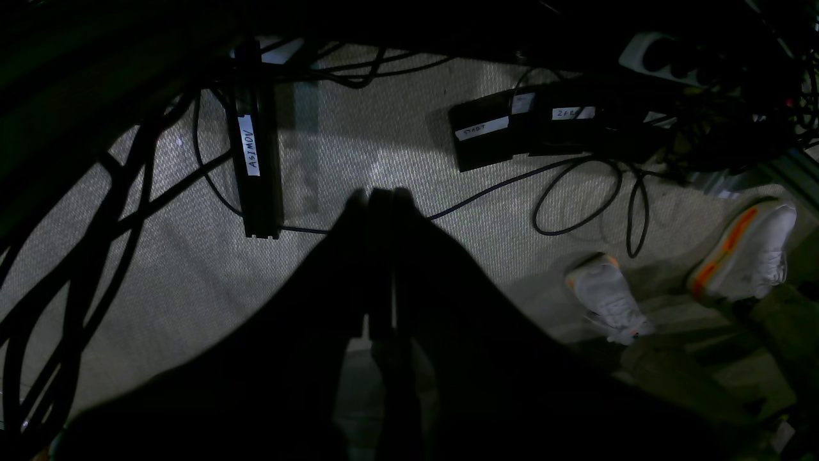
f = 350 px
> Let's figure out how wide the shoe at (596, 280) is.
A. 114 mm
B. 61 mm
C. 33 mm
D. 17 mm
A
